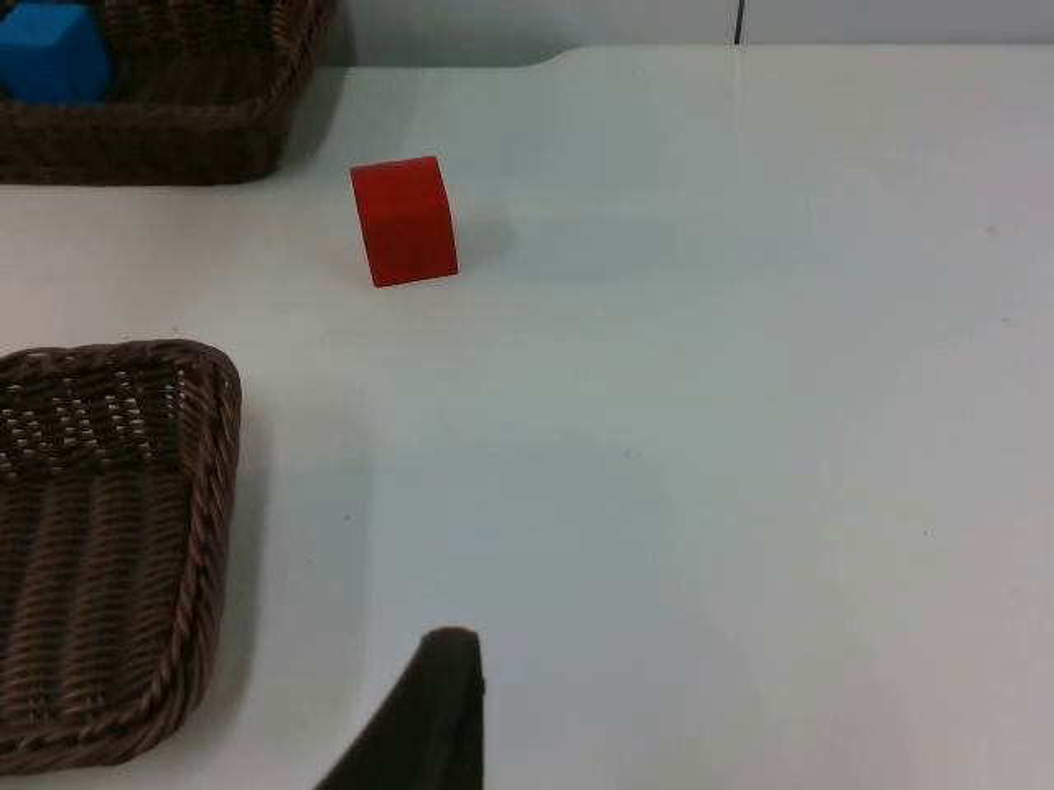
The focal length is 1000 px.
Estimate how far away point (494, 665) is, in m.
0.41
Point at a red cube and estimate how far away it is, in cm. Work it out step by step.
Pixel: (404, 221)
Edge pixels: (395, 162), (417, 280)
Span in the image = √((417 − 395)² + (280 − 162)²) = 120 px
Physical span ≈ 6.5 cm
Depth = focal length × physical span / span in the image = 1000 × 6.5 / 120 = 54.2 cm
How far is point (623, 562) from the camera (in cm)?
44.4
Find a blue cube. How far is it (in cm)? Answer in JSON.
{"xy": [50, 46], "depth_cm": 61.7}
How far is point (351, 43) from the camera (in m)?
0.74
